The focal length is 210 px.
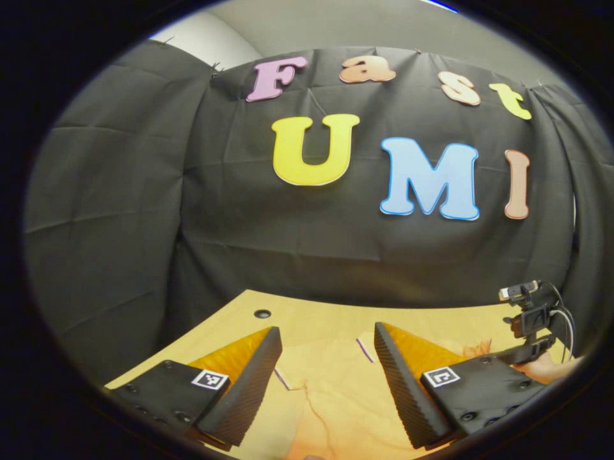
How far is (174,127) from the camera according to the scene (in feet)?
2.77

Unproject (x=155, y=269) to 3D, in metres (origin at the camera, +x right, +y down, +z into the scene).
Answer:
(-0.774, 0.214, 0.806)

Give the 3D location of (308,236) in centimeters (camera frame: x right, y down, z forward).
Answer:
(0.6, 2.6, 78.0)

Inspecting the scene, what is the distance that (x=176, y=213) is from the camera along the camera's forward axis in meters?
0.96

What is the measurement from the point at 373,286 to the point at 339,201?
1.268 ft

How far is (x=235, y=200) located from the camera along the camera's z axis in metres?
0.88

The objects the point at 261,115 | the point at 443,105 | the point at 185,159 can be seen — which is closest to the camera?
the point at 443,105

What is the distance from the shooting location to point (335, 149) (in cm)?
73.1

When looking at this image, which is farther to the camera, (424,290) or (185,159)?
(185,159)

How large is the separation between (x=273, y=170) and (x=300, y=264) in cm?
45.0

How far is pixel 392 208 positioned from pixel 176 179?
1090 mm

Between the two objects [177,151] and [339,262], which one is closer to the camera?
[339,262]

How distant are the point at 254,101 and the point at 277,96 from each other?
123 millimetres

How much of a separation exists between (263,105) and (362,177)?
655mm

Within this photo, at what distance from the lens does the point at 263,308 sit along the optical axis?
2.191ft

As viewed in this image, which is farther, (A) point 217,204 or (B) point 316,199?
(A) point 217,204

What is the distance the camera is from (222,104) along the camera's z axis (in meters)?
0.89

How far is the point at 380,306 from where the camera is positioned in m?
0.71

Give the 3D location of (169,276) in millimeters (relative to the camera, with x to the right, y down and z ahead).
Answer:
(-754, 279, 905)

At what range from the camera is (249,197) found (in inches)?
33.59

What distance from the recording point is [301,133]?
0.76 metres

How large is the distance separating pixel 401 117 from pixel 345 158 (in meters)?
0.31

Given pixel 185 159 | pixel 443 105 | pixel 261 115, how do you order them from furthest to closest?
pixel 185 159
pixel 261 115
pixel 443 105
